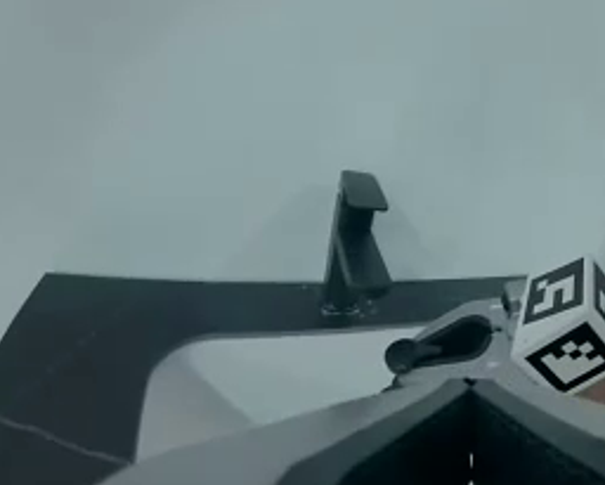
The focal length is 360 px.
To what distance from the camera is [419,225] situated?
1.697 ft

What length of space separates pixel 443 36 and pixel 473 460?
18.09 inches

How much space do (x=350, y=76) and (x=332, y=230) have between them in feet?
0.638

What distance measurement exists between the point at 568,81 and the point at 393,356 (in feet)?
1.588

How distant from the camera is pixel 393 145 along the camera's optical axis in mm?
458

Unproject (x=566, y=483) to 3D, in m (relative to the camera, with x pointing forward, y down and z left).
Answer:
(0.053, 0.054, -0.048)

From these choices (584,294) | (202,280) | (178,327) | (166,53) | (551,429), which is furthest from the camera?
(202,280)

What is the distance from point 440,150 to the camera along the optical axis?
0.463m

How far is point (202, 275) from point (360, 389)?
0.259m

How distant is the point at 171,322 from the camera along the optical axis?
45.8 centimetres

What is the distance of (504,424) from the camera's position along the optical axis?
0.248 ft

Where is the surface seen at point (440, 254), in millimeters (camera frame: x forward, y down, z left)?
(544, 21, -215)

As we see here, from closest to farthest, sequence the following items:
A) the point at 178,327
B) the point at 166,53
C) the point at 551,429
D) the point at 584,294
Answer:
the point at 551,429 < the point at 584,294 < the point at 166,53 < the point at 178,327

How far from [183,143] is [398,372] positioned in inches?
13.81

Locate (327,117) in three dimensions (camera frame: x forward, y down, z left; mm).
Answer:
(439, -153, -24)

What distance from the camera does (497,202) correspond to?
0.506 metres

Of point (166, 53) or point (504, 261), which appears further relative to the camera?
point (504, 261)

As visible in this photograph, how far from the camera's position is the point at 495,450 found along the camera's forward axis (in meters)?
0.081

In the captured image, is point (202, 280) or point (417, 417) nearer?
point (417, 417)

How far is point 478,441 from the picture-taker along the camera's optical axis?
3.54 inches

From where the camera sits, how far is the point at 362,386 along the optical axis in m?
0.455

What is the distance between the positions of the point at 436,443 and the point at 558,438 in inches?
1.29

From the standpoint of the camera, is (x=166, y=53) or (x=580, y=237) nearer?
(x=166, y=53)
